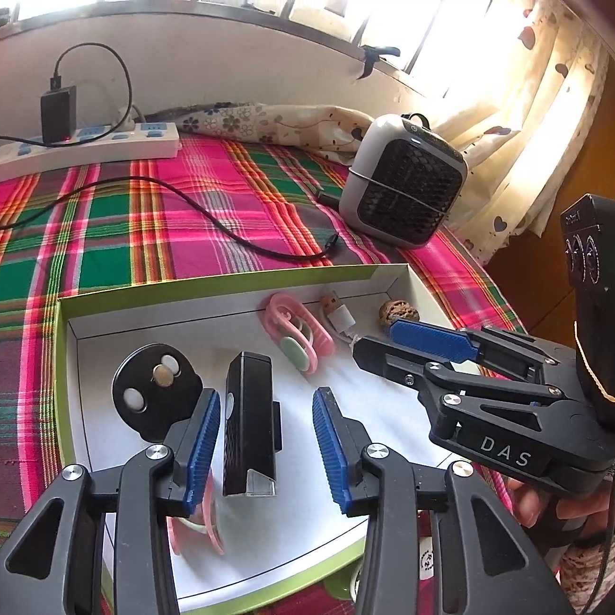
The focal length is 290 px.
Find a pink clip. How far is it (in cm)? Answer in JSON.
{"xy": [285, 308], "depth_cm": 17.2}
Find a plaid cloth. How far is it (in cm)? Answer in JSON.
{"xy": [30, 261], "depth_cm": 15.8}
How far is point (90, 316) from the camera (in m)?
0.13
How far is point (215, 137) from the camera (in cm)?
36.1
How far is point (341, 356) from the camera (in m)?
0.18
